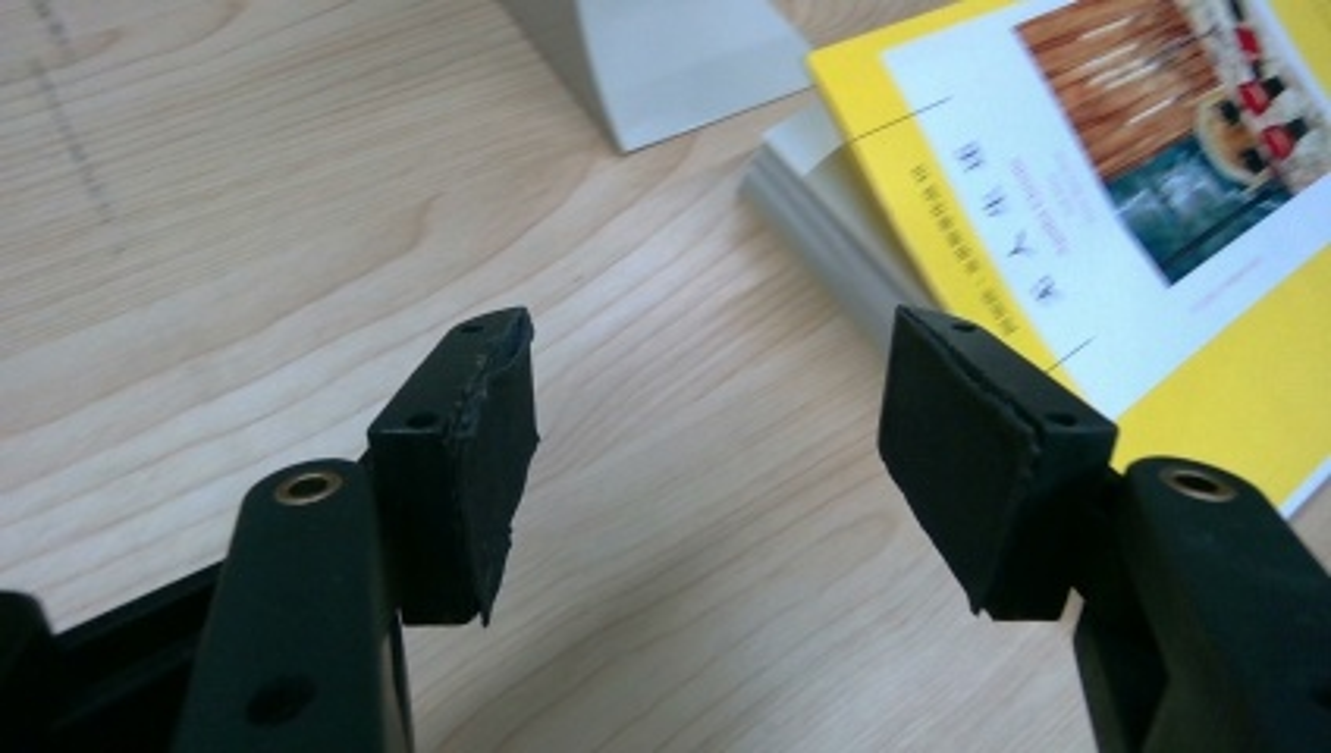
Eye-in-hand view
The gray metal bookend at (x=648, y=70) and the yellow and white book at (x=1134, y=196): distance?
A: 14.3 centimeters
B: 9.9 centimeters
A
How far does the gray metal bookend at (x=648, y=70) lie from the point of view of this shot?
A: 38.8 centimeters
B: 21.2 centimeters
B
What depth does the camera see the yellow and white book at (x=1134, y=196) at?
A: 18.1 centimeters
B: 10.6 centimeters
A
